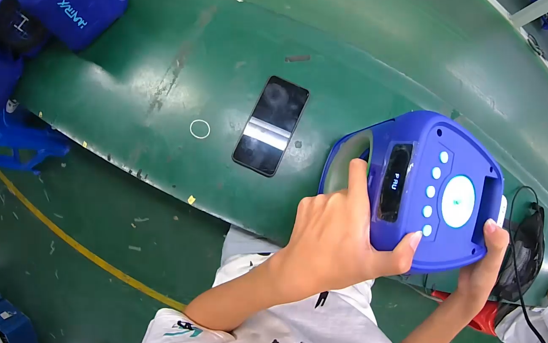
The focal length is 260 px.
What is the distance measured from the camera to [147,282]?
119.9cm

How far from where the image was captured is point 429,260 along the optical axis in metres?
0.206

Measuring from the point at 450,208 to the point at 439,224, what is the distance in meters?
0.021

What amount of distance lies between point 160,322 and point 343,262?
0.284m

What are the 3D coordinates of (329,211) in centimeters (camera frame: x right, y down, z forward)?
(5.3, 3.8, 24.2)

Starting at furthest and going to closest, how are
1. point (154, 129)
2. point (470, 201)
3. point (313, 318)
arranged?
point (154, 129) > point (313, 318) > point (470, 201)

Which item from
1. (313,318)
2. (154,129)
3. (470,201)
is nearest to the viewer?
(470,201)

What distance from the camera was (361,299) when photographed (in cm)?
48.2

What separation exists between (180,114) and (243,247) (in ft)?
1.099

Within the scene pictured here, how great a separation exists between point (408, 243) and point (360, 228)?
50 millimetres

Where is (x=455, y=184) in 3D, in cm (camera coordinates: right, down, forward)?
(17.8, 1.4, 21.0)

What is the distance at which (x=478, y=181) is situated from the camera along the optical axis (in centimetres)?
21.4

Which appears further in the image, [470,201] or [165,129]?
[165,129]

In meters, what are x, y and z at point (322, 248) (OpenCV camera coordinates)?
(0.045, 0.072, 0.232)

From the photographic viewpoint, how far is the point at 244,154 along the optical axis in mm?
428

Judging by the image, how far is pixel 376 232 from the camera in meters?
0.221

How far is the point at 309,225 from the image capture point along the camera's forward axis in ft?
0.822

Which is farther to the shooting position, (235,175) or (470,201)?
(235,175)

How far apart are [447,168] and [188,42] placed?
47.3 centimetres

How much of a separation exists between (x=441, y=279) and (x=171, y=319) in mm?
544

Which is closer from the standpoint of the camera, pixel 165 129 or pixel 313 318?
pixel 313 318

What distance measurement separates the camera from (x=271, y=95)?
1.416 feet

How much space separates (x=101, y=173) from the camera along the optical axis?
1138 millimetres
